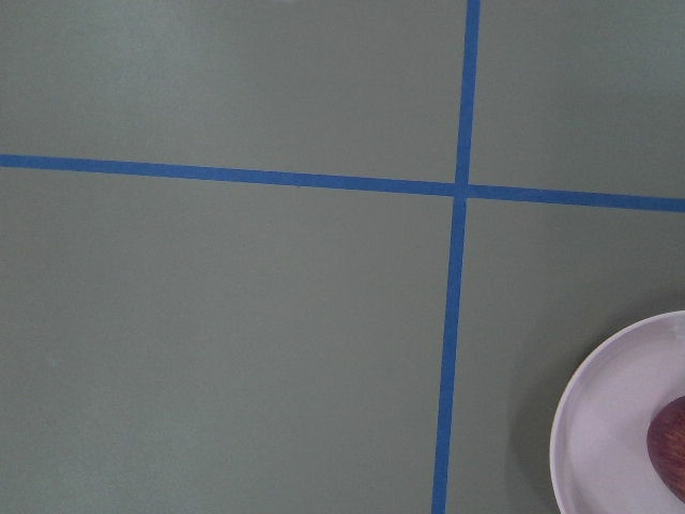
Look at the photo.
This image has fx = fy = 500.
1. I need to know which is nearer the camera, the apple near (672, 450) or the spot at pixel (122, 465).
the apple near (672, 450)
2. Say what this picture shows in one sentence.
A grey surface marked with crossing blue lines, with a pale pink dish holding a dark red round object partly in view at the lower right.
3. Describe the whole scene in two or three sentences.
The camera looks down on a plain grey surface crossed by two blue lines, one running roughly across and one running roughly up and down. At the lower right, a pale pink round dish is cut off by the edge of the photo, and a dark reddish round object sits in it. The rest of the surface is mostly empty.
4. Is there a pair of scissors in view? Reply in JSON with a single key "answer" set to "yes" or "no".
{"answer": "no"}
